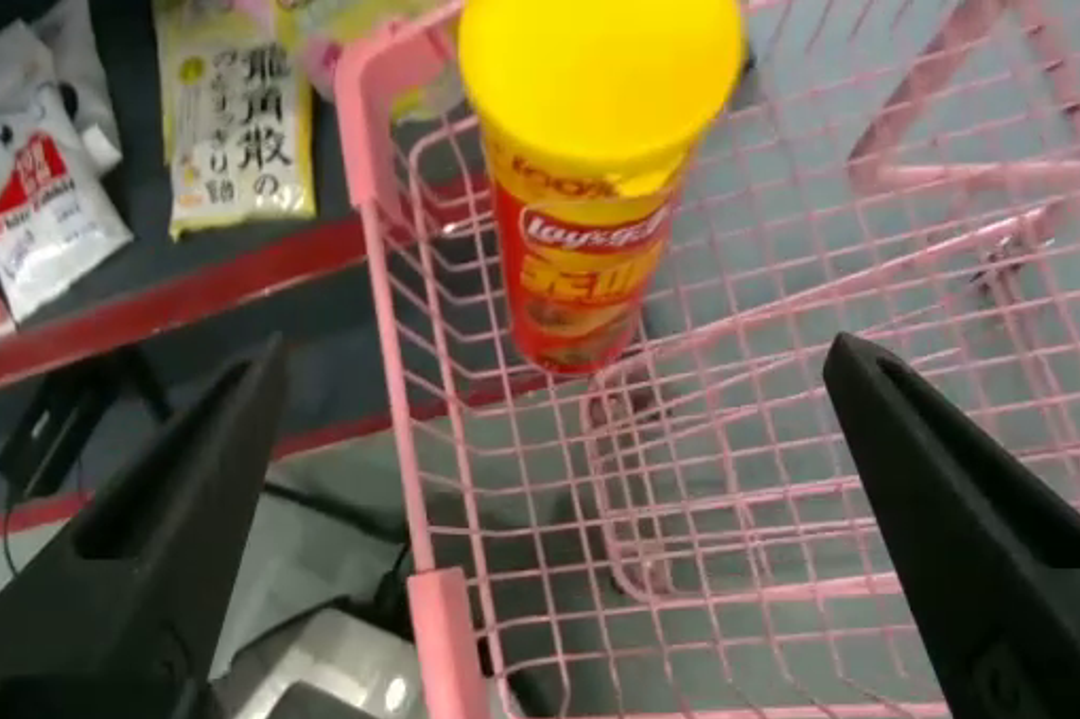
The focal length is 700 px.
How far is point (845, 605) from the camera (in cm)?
83.2
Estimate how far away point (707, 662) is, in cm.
93.4
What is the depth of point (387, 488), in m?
1.050
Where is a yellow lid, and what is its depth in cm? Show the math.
Location: (599, 75)
Edges: (467, 85), (733, 85)
Size in the image = 733 - 467 = 266 px
Real size ≈ 6.3 cm
Depth = focal length * real size / size in the image = 700 * 6.3 / 266 = 16.6 cm
